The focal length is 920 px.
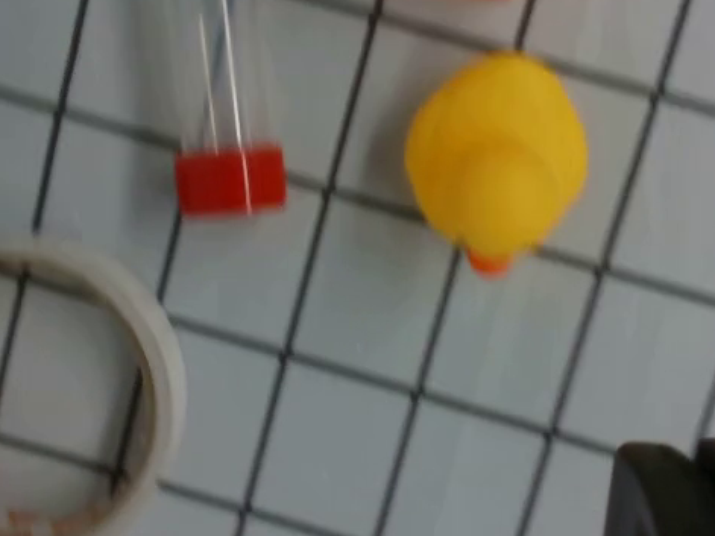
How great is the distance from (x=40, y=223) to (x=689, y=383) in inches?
7.54

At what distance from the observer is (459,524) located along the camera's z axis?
10.64 inches

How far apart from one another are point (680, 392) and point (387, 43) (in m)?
0.128

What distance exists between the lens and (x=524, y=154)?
228 mm

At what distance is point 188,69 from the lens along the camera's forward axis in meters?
0.263

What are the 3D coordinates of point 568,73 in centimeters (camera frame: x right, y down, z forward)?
(5.8, -5.3, 25.7)

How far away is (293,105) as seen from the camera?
0.860 feet

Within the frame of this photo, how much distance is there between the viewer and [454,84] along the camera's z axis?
0.237 meters

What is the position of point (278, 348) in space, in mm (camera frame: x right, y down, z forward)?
(-23, 24, 268)

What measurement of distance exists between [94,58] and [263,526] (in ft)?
0.476

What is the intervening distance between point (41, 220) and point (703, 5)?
194 mm

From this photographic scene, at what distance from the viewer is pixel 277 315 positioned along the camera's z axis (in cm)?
26.8

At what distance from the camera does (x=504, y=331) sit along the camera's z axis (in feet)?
0.867

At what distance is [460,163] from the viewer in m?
0.228

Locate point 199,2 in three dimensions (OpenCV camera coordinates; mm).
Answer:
(-45, -75, 261)

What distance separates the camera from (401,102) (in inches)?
10.26

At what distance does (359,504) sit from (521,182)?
0.357ft

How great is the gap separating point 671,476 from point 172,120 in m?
0.195
